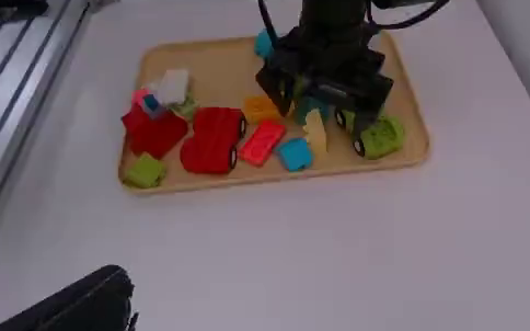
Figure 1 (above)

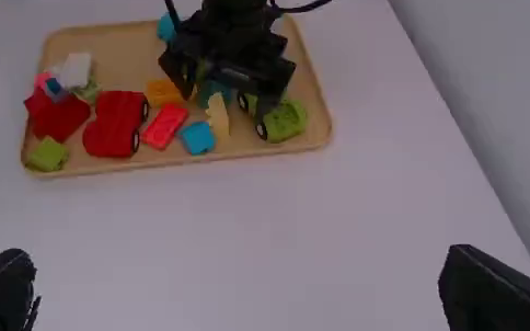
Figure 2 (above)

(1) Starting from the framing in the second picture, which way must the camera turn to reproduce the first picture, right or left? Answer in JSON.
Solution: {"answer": "left"}
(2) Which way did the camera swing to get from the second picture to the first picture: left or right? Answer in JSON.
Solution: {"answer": "left"}
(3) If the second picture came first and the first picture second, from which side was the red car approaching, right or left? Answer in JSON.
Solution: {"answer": "left"}
